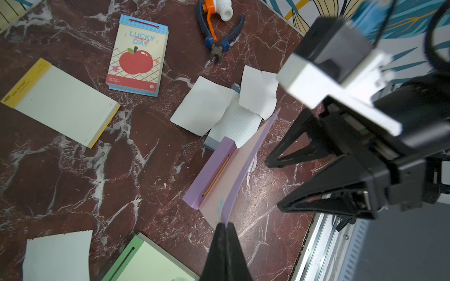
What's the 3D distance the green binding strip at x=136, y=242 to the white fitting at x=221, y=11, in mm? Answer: 473 mm.
